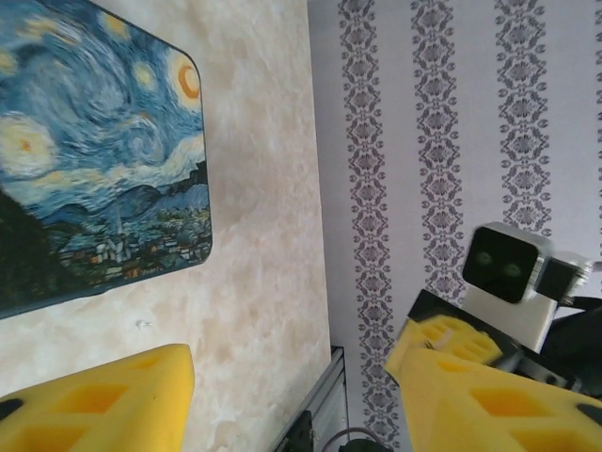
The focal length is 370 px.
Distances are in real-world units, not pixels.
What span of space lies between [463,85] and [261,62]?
375 mm

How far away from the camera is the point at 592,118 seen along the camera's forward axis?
1.878 feet

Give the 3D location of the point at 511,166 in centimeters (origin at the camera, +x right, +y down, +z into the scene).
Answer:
(36.7, -10.6, 62.1)

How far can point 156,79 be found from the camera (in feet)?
0.648

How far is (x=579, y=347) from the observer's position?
0.843ft

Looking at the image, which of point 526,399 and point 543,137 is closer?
point 526,399

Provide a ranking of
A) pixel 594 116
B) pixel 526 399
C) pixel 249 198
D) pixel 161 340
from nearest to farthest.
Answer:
pixel 526 399
pixel 161 340
pixel 249 198
pixel 594 116

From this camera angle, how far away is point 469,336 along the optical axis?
0.214 m

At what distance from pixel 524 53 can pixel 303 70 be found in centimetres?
36.5

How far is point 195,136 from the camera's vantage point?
0.745ft

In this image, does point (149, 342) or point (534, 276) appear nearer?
point (534, 276)

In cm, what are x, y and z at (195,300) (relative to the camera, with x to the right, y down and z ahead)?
(-9.0, 6.5, 33.6)

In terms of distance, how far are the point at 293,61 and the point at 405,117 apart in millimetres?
239

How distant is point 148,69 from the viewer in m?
0.192

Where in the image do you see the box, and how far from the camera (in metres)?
(94,160), 0.161 metres

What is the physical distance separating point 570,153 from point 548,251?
1.618ft

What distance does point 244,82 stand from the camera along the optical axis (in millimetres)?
436

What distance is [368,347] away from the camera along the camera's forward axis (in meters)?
0.737
